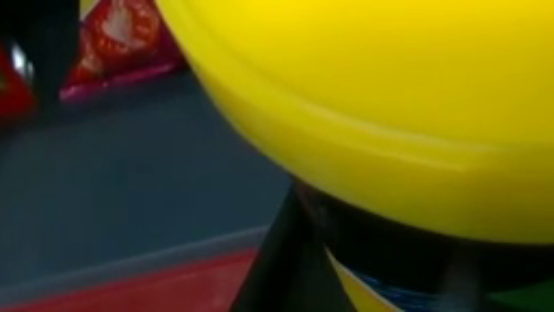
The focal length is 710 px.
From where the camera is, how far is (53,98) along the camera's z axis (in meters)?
0.53

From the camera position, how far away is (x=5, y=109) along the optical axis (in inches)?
21.22

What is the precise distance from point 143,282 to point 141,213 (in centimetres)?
5.2

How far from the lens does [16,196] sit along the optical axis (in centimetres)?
46.0

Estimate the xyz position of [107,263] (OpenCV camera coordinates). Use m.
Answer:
(-0.083, 0.055, 0.392)

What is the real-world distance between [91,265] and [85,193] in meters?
0.06

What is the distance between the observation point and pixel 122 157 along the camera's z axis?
45.5 centimetres

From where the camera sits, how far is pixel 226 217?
387 millimetres

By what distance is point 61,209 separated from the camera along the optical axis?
0.44 meters

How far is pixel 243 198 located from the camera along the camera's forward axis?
1.291ft

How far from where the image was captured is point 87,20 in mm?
492

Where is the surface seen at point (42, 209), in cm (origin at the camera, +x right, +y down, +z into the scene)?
(-12.9, 3.0, 44.3)

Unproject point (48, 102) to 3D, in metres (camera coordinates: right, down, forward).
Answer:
(-0.151, -0.037, 0.529)

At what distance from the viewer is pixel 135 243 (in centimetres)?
39.7
